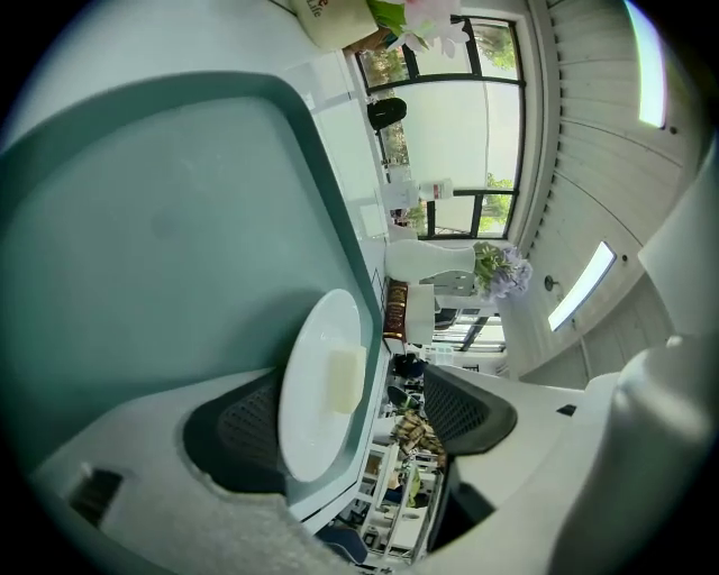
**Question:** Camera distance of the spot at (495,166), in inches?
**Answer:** The estimated depth of the spot at (495,166) from the camera is 72.6 in.

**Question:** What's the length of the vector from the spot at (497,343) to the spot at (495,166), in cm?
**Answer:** Straight-line distance, the spot at (497,343) to the spot at (495,166): 561.1 cm.

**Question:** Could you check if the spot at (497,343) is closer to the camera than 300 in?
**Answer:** Yep

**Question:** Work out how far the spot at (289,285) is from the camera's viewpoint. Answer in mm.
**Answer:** Along the camera's viewing axis, the spot at (289,285) is 108 mm out.

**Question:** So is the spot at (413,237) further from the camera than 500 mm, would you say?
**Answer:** Yep

